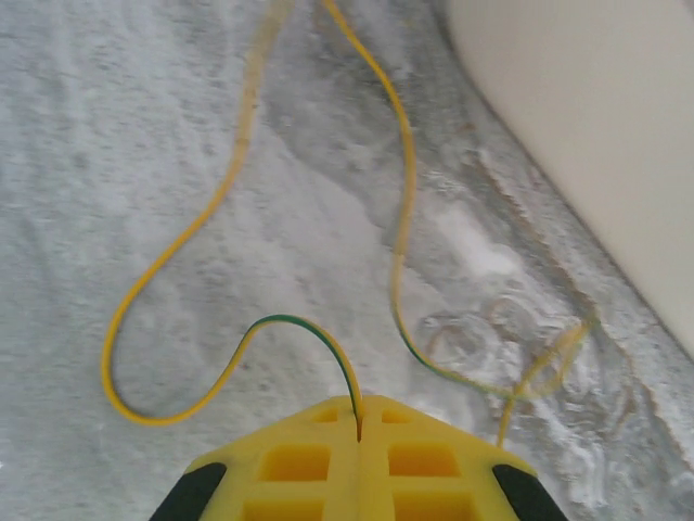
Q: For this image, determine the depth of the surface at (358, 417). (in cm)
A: It's roughly 7.9 cm from the lens.
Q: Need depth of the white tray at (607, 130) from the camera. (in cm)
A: 11.6 cm from the camera.
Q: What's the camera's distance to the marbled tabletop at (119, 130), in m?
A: Approximately 0.115 m.
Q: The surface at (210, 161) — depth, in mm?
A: 122 mm or so.
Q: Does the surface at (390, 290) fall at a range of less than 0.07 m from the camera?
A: No.
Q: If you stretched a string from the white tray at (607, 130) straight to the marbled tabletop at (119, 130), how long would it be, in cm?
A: I'd say 13.4 cm.
